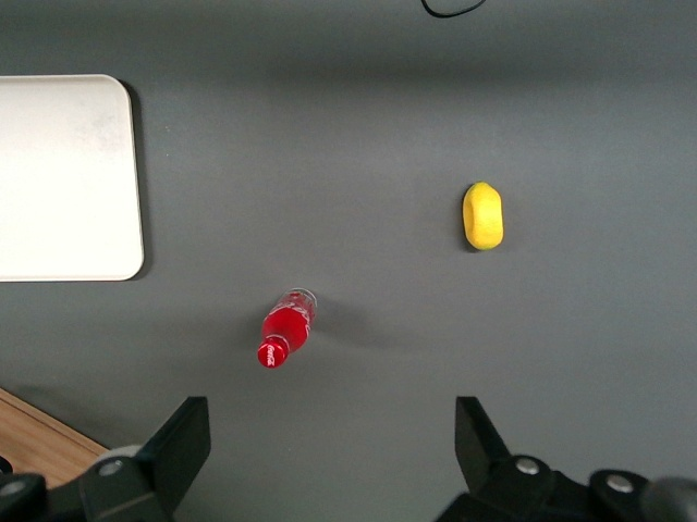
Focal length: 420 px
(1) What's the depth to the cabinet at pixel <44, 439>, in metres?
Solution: 0.578
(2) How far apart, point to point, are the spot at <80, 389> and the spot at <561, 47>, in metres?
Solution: 0.820
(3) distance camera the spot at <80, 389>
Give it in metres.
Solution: 0.610
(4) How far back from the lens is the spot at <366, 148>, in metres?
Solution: 0.557
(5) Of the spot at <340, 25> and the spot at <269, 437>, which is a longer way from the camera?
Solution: spot at <269, 437>
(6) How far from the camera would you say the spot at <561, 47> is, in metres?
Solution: 0.538
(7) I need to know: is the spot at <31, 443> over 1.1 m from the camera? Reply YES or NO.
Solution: NO
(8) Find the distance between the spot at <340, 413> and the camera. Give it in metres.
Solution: 0.611
